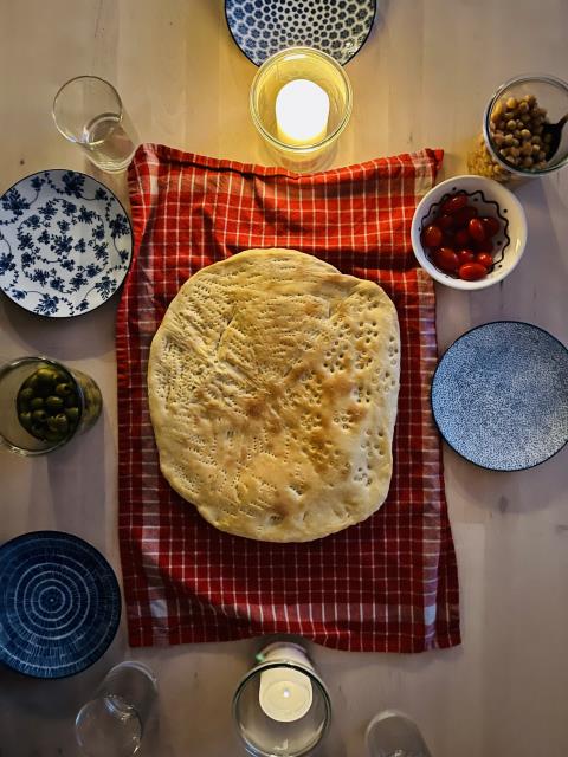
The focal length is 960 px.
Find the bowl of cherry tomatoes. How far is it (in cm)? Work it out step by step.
Position in the image: (469, 232)
Edge pixels: (414, 253), (523, 211)
Apparent size = √((523 - 414)² + (253 - 211)²) = 117 px
Real size ≈ 13.0 cm
Depth = focal length · real size / apparent size = 960 · 13.0 / 117 = 106.7 cm
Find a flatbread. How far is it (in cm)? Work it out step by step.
Position in the image: (276, 394)
Edge pixels: (266, 250), (288, 541)
Apparent size = √((288 - 266)² + (541 - 250)²) = 292 px
Real size ≈ 32.6 cm
Depth = focal length · real size / apparent size = 960 · 32.6 / 292 = 107.2 cm
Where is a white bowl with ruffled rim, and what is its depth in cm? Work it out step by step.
Position in the image: (485, 206)
Edge pixels: (414, 212), (525, 240)
Apparent size = √((525 - 414)² + (240 - 212)²) = 114 px
Real size ≈ 12.8 cm
Depth = focal length · real size / apparent size = 960 · 12.8 / 114 = 107.8 cm
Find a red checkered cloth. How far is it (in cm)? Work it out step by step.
Position in the image: (348, 563)
Edge pixels: (263, 169), (302, 634)
Apparent size = √((302 - 263)² + (634 - 169)²) = 467 px
Real size ≈ 53.1 cm
Depth = focal length · real size / apparent size = 960 · 53.1 / 467 = 109.2 cm
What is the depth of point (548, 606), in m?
1.11
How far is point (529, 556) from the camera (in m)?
1.11
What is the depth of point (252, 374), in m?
1.08
